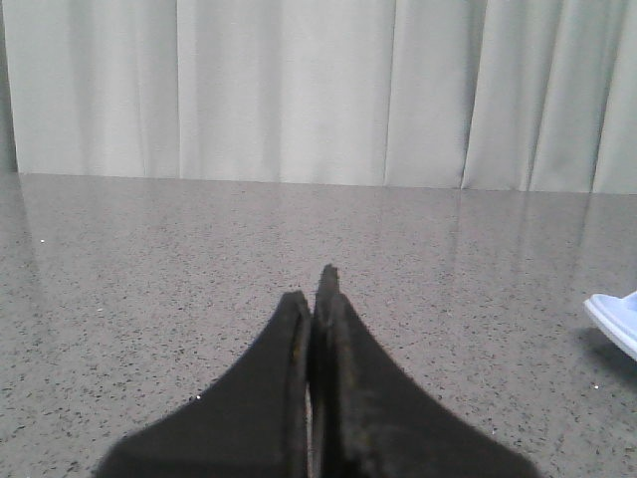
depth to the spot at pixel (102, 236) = 51.1cm
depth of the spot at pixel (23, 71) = 72.1cm
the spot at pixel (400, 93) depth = 71.8cm
